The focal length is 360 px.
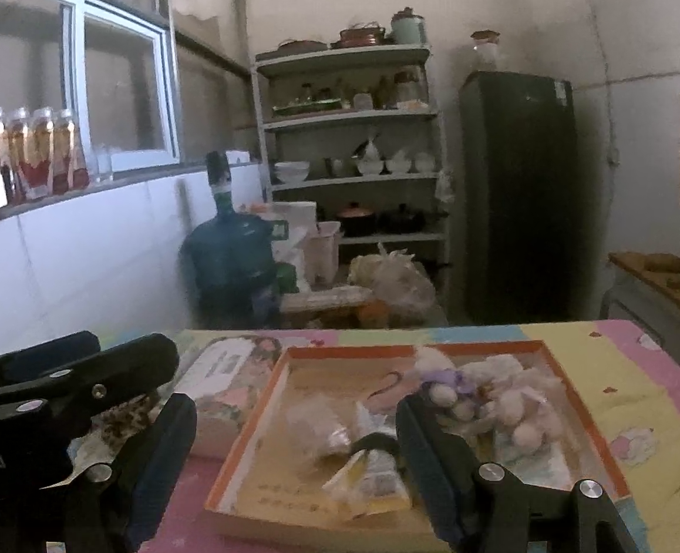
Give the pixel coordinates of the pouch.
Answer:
(369, 481)

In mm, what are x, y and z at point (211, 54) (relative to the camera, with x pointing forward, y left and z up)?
(1476, 596, 1122)

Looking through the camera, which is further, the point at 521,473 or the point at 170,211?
the point at 170,211

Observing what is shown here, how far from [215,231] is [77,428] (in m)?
1.020

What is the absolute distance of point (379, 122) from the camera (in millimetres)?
2032

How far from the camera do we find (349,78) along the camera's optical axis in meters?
2.040

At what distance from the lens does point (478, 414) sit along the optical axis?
0.260m

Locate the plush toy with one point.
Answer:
[495,396]

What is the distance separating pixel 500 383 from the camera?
30.9cm

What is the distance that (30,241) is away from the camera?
18.11 inches

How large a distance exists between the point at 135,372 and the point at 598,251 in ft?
7.216

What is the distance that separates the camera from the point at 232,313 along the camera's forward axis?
1.084m

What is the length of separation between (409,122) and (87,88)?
5.863ft

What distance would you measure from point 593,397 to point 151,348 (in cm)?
40.0

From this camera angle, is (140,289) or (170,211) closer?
(140,289)

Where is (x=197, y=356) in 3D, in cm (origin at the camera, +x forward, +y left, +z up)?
(35.5, 14.9, -8.4)

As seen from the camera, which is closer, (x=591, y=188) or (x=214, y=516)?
(x=214, y=516)

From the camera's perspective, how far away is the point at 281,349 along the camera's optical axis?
0.390 m

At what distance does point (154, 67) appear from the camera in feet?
3.401
